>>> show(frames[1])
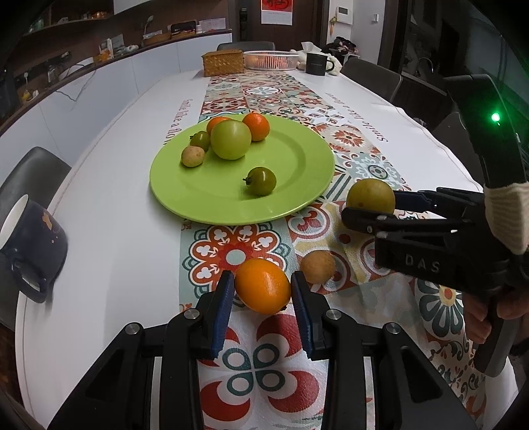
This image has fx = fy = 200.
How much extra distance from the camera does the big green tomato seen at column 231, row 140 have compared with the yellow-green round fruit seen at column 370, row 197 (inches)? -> 2.2 inches
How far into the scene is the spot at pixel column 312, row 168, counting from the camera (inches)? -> 8.4 inches
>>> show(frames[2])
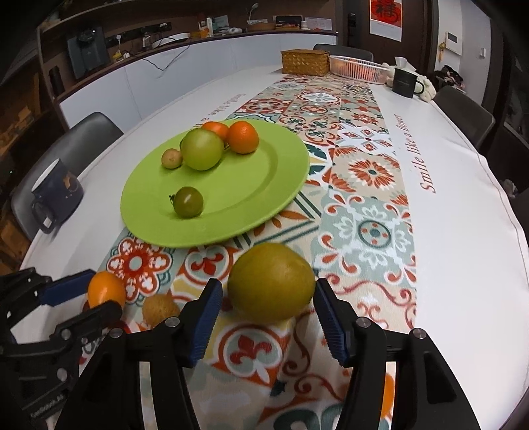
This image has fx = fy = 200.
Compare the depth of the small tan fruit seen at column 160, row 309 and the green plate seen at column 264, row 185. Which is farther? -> the green plate
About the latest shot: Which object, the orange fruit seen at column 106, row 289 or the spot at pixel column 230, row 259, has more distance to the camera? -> the spot at pixel column 230, row 259
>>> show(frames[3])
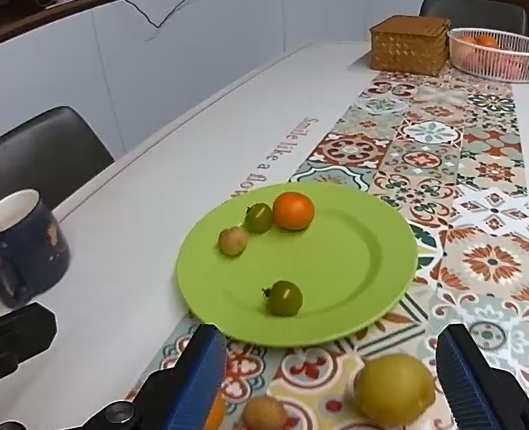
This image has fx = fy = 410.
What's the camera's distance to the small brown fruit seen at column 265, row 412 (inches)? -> 9.6 inches
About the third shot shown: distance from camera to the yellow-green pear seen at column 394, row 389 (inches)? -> 8.7 inches
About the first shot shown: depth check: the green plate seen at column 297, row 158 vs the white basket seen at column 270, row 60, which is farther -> the white basket
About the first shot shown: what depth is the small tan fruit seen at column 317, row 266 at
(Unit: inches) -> 5.4 inches
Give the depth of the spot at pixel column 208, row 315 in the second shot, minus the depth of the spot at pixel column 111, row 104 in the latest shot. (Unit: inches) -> -42.8 inches
